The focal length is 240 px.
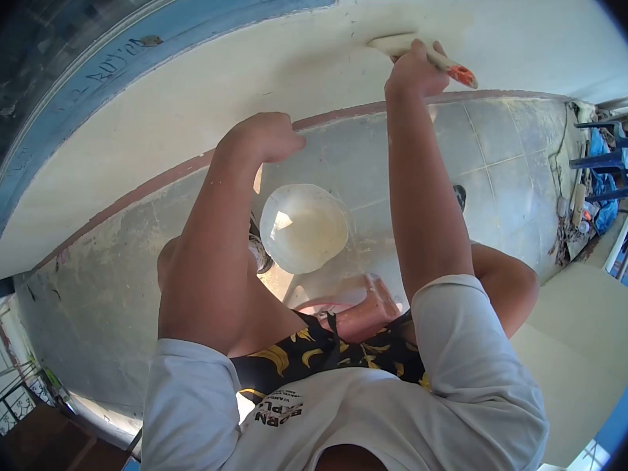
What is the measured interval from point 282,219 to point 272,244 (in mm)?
71

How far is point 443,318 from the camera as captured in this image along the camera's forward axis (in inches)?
7.62

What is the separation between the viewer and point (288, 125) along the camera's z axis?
25.7 centimetres

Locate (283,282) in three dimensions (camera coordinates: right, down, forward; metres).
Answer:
(-0.094, 0.147, 0.736)

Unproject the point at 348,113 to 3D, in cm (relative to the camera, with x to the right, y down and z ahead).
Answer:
(10.4, -36.4, 65.0)

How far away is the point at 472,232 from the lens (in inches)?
29.41

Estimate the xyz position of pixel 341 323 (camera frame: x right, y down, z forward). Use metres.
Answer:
(0.066, 0.208, 0.543)

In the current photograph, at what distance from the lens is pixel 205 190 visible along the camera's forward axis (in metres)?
0.206

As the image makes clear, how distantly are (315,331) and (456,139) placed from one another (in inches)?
31.15

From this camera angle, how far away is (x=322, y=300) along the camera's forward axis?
756 millimetres

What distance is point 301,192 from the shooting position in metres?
0.578

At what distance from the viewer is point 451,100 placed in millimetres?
687

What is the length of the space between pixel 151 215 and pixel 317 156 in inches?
23.67

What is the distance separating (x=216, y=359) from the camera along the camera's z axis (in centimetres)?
19.7

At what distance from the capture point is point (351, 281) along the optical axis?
74.6 centimetres

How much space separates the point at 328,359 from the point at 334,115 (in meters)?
0.624

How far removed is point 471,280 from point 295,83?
1.418 ft
